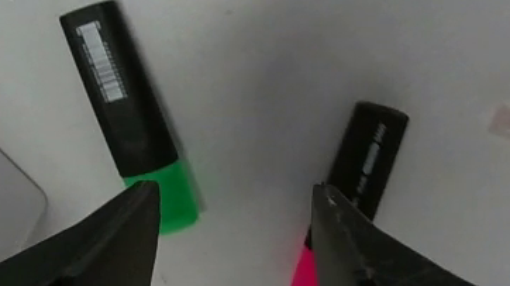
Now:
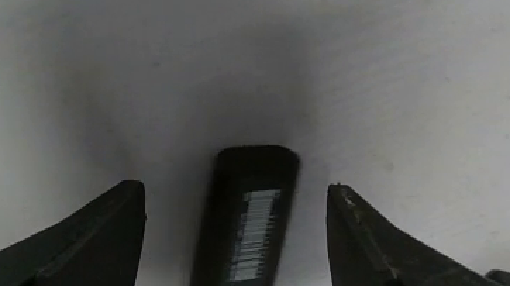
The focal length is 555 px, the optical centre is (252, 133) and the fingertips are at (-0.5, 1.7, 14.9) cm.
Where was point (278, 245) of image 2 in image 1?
[135, 68]
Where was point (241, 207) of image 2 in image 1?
[80, 41]
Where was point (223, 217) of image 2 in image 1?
[77, 54]
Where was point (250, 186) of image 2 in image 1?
[77, 24]
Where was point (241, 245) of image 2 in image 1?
[97, 70]
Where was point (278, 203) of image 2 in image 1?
[103, 32]
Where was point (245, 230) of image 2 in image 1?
[93, 57]
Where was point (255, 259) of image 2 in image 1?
[114, 81]
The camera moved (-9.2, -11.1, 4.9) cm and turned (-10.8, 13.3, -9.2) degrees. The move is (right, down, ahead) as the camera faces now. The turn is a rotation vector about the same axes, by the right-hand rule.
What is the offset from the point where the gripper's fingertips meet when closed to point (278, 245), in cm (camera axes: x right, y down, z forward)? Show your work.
Match in image 1: (135, 68)
Lens distortion: small
With the camera's turn undone = (135, 68) rotated by (10.8, -13.3, 9.2) degrees = (5, -84)
Parallax in y = -84 - 245 = -329 px
Pixels from centre = -84 - 133 = -217 px
Depth = (focal length · move down - pixels from centre · move ahead) / parallax = (555 · (-11.1) - (-217) · 4.9) / (-329) = (-6160.5 - (-1063.3)) / (-329) = -5097.2 / (-329) = 15.5 cm
Right of the camera = (x - centre x) · depth / focal length = (278 - 252) · 15.5 / 555 = 0.7 cm
Down from the camera = (y - centre y) · depth / focal length = (245 - 133) · 15.5 / 555 = 3.1 cm
Offset = (right, down, depth) - fingertips = (0.7, 3.1, 15.5) - (-0.5, 1.7, 14.9) = (1.2, 1.4, 0.6) cm
Would closing now pinch that exact spot? maybe
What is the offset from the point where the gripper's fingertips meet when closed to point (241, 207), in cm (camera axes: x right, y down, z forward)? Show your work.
Match in image 1: (80, 41)
Lens distortion: small
With the camera's turn undone = (80, 41) rotated by (10.8, -13.3, 9.2) degrees = (-61, -131)
Parallax in y = -131 - 207 = -338 px
Pixels from centre = -131 - 133 = -264 px
Depth = (focal length · move down - pixels from centre · move ahead) / parallax = (555 · (-11.1) - (-264) · 4.9) / (-338) = (-6160.5 - (-1293.6)) / (-338) = -4866.9 / (-338) = 14.4 cm
Right of the camera = (x - centre x) · depth / focal length = (241 - 252) · 14.4 / 555 = -0.3 cm
Down from the camera = (y - centre y) · depth / focal length = (207 - 133) · 14.4 / 555 = 1.9 cm
Offset = (right, down, depth) - fingertips = (-0.3, 1.9, 14.4) - (-0.5, 1.7, 14.9) = (0.2, 0.2, -0.5) cm
Would closing now pinch that exact spot? yes
